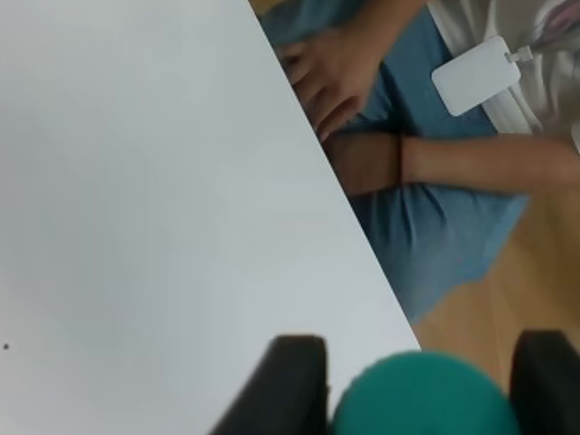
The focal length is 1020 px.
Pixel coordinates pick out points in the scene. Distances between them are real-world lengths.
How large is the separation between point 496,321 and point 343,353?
5.229 feet

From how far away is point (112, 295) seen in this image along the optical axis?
1.575 ft

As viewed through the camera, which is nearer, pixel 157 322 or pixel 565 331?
pixel 157 322

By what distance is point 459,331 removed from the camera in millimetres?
1996

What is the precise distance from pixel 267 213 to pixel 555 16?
67.4 centimetres

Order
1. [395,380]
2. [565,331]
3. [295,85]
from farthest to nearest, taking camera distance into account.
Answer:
[565,331]
[295,85]
[395,380]

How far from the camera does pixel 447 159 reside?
1.128 meters

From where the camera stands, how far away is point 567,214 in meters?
2.704

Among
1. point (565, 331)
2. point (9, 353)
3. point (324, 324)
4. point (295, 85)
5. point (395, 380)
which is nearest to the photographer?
point (395, 380)

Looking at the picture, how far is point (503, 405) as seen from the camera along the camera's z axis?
0.109m

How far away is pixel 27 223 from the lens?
0.457m

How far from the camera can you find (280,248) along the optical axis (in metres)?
0.592

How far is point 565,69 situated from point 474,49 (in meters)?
0.109

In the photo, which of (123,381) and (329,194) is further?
(329,194)

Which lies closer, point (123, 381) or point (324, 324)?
point (123, 381)

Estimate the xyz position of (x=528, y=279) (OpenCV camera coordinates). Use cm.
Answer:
(55.4, 14.5, 234.8)

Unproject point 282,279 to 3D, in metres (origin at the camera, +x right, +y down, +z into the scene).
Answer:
(-0.004, 0.035, 0.584)

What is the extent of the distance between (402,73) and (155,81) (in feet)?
2.107

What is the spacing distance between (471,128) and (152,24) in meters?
0.712

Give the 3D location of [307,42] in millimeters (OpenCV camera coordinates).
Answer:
(18, -180, 1051)

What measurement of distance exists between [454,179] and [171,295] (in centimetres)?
67.6

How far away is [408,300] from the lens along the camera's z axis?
3.687ft

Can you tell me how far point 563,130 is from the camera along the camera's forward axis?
1.164m
